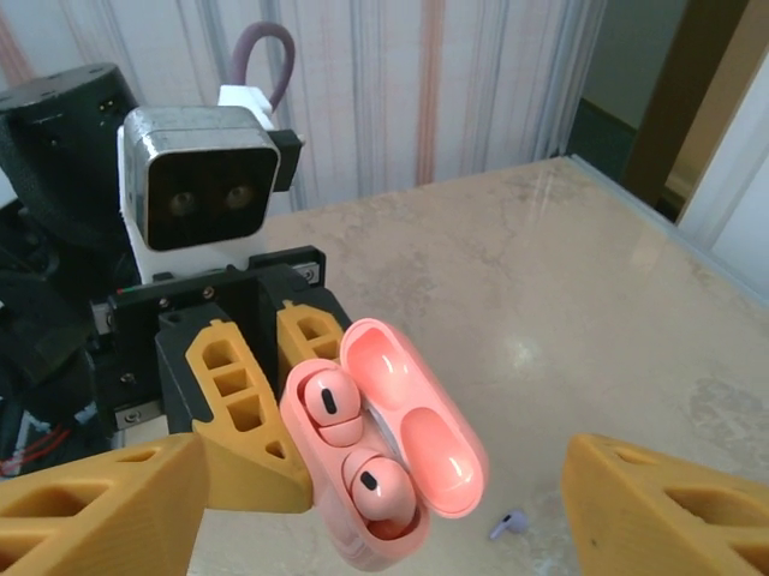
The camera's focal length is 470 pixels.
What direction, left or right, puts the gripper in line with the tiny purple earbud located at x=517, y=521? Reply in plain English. With the gripper as reference, the tiny purple earbud located at x=517, y=521 sits to the right.
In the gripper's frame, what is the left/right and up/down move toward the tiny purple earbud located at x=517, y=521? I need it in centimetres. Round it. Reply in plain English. The alignment correction needed for the tiny purple earbud located at x=517, y=521 in the end effector's frame is 10 cm to the right and 26 cm down.
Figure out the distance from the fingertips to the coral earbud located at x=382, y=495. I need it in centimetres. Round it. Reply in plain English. The separation between the fingertips and the coral earbud located at x=382, y=495 measures 3 cm.
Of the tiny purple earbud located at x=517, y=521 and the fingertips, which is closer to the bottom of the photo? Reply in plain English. The tiny purple earbud located at x=517, y=521 is closer to the bottom edge than the fingertips.
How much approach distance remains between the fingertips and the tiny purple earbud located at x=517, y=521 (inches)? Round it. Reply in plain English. The forward distance from the fingertips along the approach axis to the tiny purple earbud located at x=517, y=521 is 7 in.
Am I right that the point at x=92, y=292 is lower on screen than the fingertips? No.
